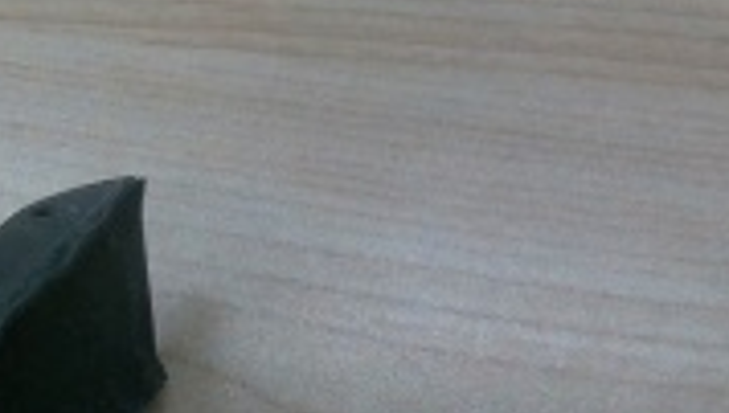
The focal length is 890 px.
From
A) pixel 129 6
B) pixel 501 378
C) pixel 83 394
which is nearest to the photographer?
pixel 83 394

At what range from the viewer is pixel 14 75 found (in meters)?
0.12

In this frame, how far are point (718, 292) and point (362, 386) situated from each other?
4.4 cm

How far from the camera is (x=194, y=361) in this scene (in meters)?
0.11

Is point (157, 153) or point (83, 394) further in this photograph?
point (157, 153)

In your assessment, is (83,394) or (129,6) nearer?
(83,394)

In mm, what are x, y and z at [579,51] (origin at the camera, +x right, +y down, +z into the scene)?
(30, -22, 121)

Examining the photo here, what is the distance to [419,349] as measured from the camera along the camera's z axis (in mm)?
105

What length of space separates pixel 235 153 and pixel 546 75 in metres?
0.04

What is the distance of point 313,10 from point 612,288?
0.06 m

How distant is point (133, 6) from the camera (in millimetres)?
129

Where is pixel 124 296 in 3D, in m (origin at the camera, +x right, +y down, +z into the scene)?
(-0.022, 0.008, 0.084)

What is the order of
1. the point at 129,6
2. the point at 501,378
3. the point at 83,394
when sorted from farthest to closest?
the point at 129,6, the point at 501,378, the point at 83,394

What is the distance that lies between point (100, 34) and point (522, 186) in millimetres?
63

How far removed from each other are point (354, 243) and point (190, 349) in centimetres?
2.3

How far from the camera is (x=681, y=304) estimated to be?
0.343ft

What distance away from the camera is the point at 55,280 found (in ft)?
0.24

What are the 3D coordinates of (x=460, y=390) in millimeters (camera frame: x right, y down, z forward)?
(11, 21, 102)

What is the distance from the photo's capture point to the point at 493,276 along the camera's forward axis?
108 mm

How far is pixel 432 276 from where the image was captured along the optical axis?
10.9cm

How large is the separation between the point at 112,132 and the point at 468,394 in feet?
0.19

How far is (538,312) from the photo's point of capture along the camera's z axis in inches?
4.16

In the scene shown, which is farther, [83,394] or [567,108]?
[567,108]
